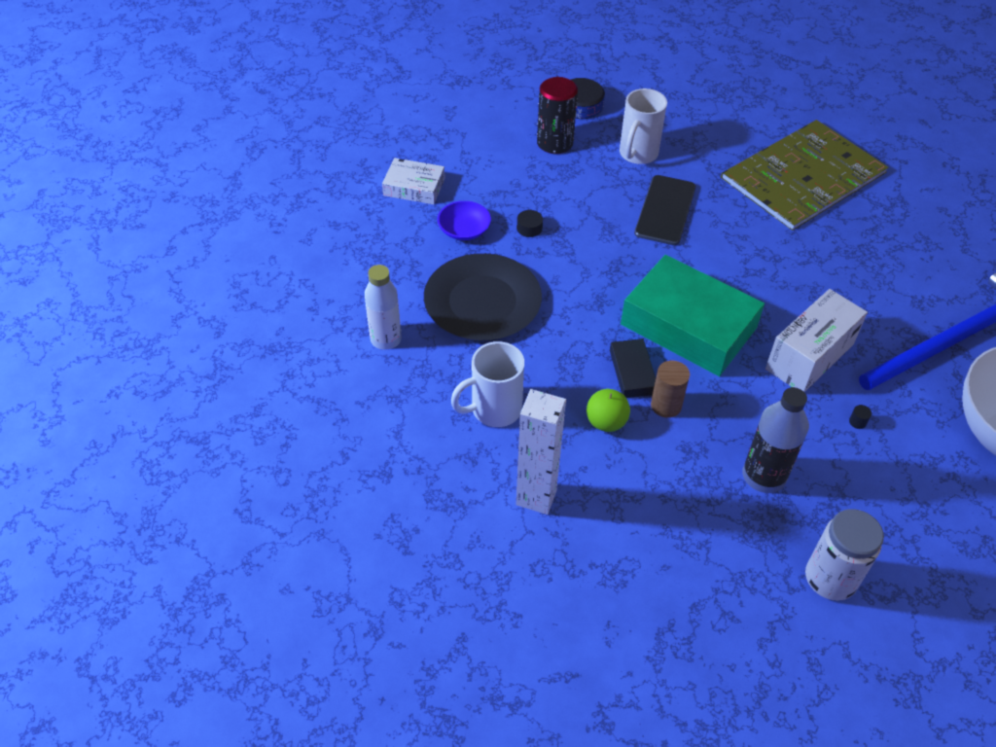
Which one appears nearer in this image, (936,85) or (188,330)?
(188,330)

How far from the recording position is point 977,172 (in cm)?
182.3

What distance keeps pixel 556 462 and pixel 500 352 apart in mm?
203

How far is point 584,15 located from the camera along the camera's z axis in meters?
2.12

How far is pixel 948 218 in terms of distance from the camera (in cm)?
174.9

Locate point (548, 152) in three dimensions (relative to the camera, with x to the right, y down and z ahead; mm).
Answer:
(89, -394, 1837)

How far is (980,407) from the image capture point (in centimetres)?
148.5

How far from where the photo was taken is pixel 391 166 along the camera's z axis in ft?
5.82

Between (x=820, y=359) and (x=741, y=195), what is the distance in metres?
0.43

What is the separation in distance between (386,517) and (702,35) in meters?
1.25

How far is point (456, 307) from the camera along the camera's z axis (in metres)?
1.60

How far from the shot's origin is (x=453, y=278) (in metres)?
1.64

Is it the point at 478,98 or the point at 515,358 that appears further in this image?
the point at 478,98

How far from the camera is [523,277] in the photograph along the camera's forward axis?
163.4 centimetres

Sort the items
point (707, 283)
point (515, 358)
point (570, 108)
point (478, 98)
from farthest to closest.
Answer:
point (478, 98) > point (570, 108) > point (707, 283) > point (515, 358)

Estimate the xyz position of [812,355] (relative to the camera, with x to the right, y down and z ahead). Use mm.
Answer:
(445, -25, 1460)

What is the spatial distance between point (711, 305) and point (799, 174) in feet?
1.35
